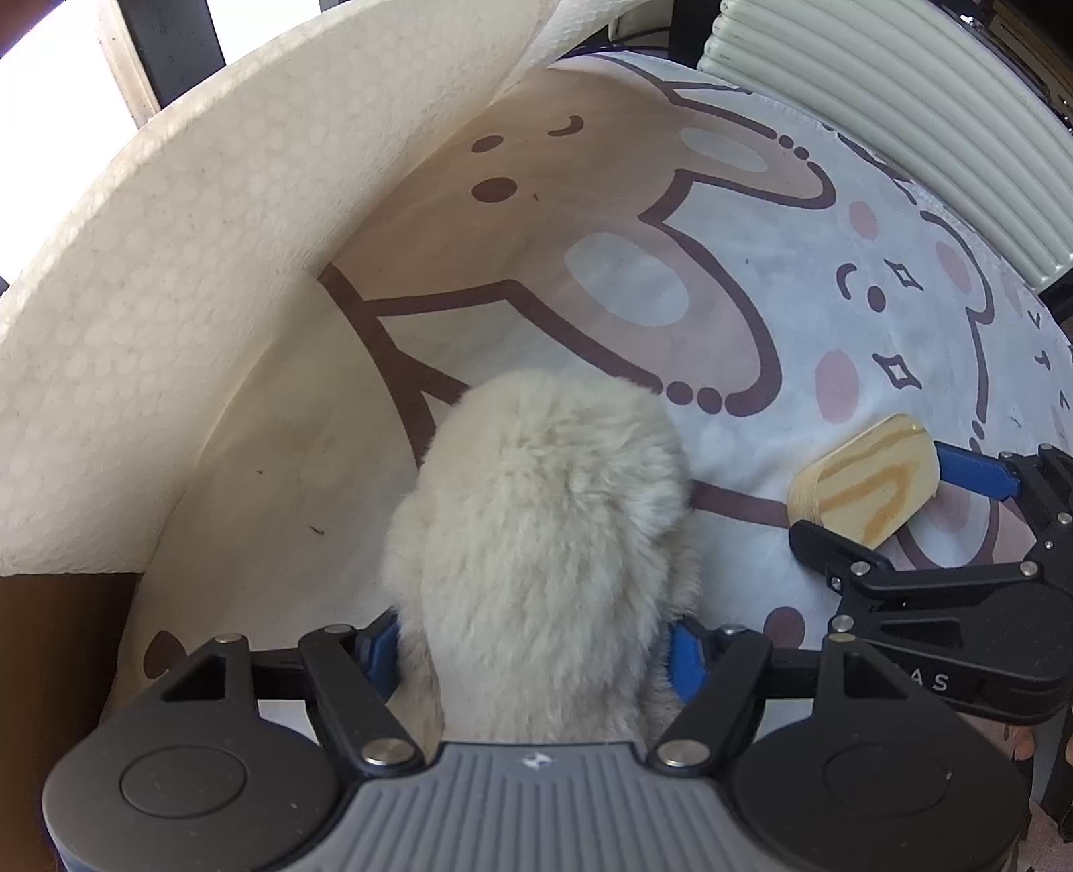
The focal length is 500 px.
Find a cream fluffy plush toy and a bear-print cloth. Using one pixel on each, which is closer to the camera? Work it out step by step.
Cream fluffy plush toy: pixel (542, 564), depth ≈ 11.2 cm
Bear-print cloth: pixel (661, 225), depth ≈ 24.2 cm
Depths: 11.2 < 24.2
Answer: cream fluffy plush toy
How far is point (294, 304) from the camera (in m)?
0.211
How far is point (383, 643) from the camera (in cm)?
11.2
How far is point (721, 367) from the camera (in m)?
0.218
